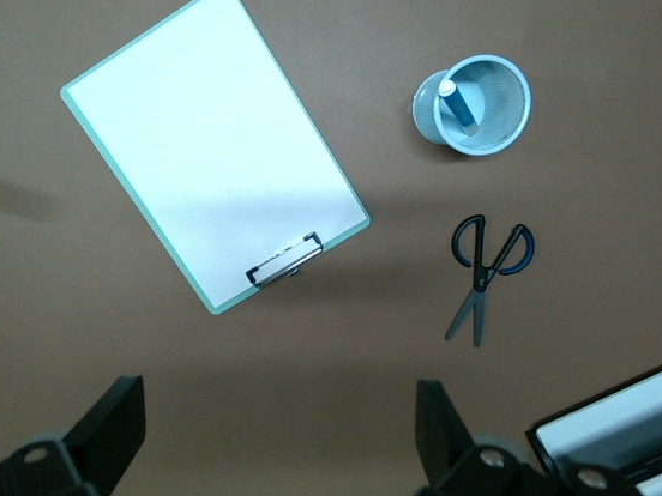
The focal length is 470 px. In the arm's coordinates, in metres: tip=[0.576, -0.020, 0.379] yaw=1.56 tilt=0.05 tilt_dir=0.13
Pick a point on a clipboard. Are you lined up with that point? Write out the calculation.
Clipboard: pixel (211, 144)
Going straight down, the gripper lands at: (300, 221)
Offset right in the picture ~ -0.098 m
Offset up in the picture ~ 0.090 m
Picture right, in the arm's axes = (cos(yaw), sin(yaw)) = (cos(1.56), sin(1.56)) = (0.011, 1.000)
Picture up, in the arm's axes = (-sin(yaw), cos(yaw)) = (-1.000, 0.011)
Move = offset right * picture right + offset up * picture up = -0.098 * (0.011, 1.000) + 0.090 * (-1.000, 0.011) = (-0.091, -0.097) m
New position = tip + move = (0.576, -0.020) + (-0.091, -0.097) = (0.485, -0.117) m
Length of the move = sqrt((-0.091)**2 + (-0.097)**2) = 0.133 m
Lined up (within 0.02 m)? 0.133 >= 0.02, so no
